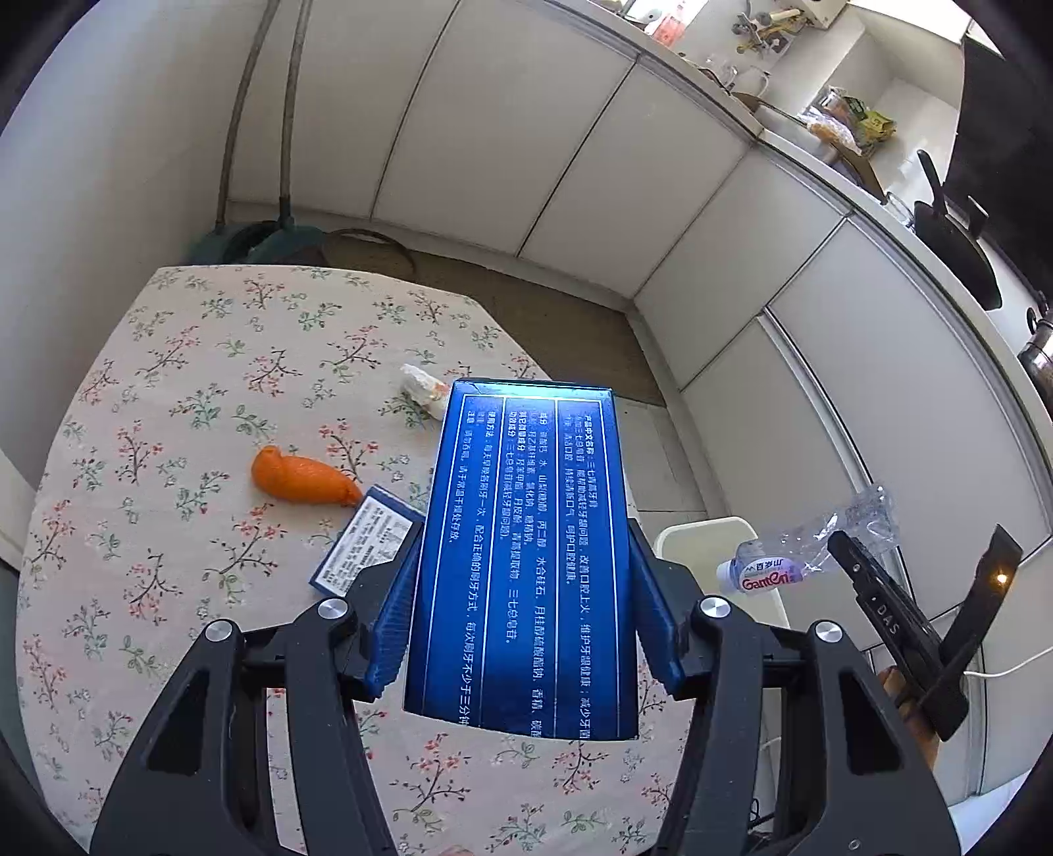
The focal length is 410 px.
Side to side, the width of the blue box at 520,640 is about 5 centimeters.
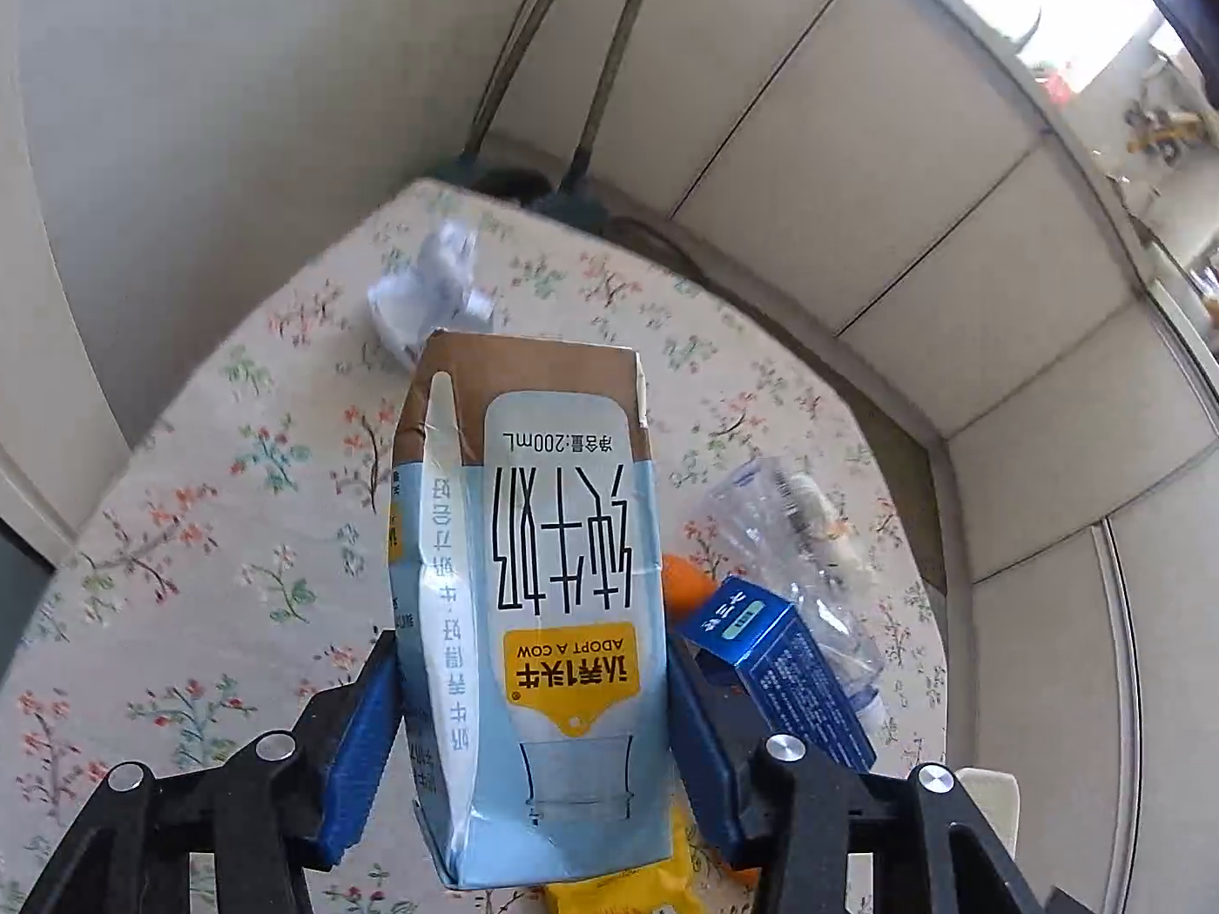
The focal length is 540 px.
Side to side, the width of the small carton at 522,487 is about 5 centimeters.
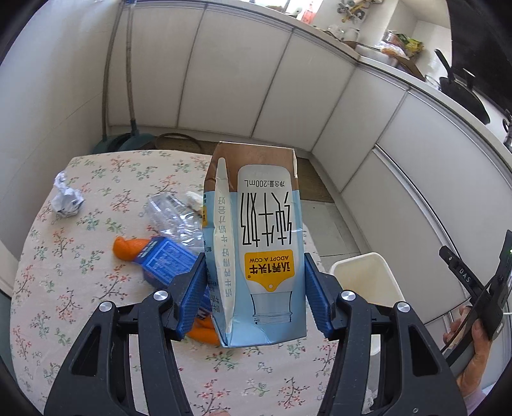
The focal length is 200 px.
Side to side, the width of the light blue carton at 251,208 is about 5 centimeters.
